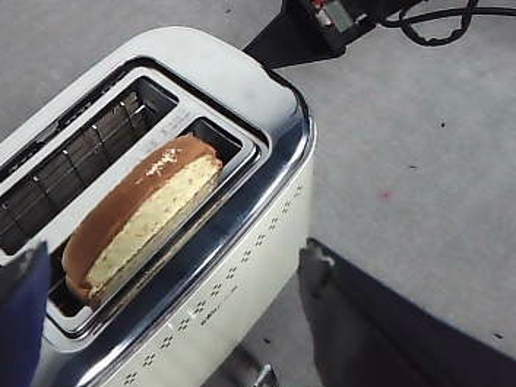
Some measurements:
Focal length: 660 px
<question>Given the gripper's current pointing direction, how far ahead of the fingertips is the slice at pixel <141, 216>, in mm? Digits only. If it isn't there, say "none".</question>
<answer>178</answer>
